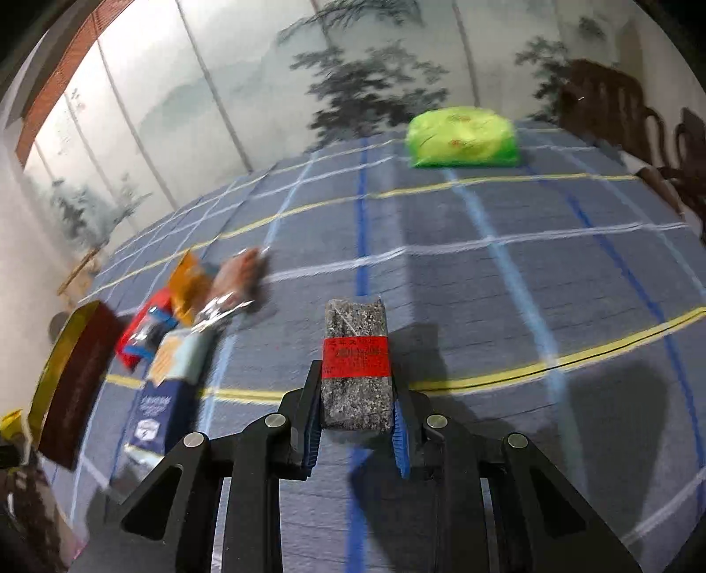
- more distant of the green packet at (461, 136) / pixel (249, 215): pixel (249, 215)
- Distance (the green packet at (461, 136), pixel (353, 65)) (inches): 30.5
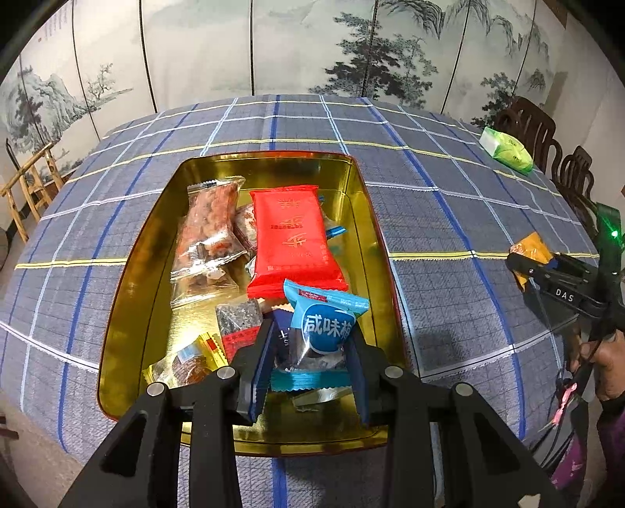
- more distant of the flat red pack at (293, 238) / pixel (145, 192): pixel (145, 192)
- Distance (pixel (302, 380), the tin at (133, 281)) (inches): 5.2
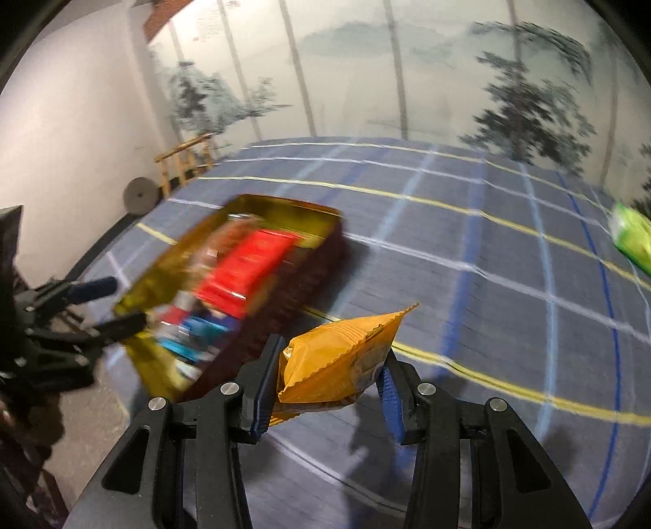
- more distant of pixel (514, 293) / pixel (407, 392): pixel (514, 293)
- Distance (the orange packet at (339, 359), pixel (514, 293)) (inches): 8.2
